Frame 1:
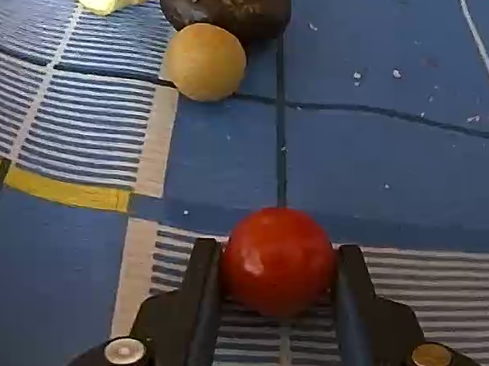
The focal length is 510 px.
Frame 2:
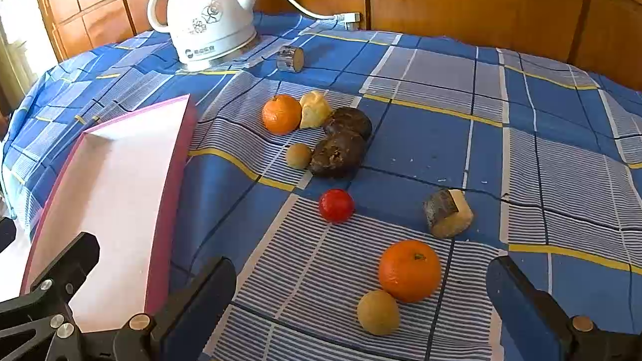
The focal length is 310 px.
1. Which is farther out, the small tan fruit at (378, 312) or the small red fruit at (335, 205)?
small red fruit
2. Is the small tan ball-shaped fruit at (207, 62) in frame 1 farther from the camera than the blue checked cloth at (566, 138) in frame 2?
No
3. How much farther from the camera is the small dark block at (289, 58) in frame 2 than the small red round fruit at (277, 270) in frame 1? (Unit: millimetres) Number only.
271
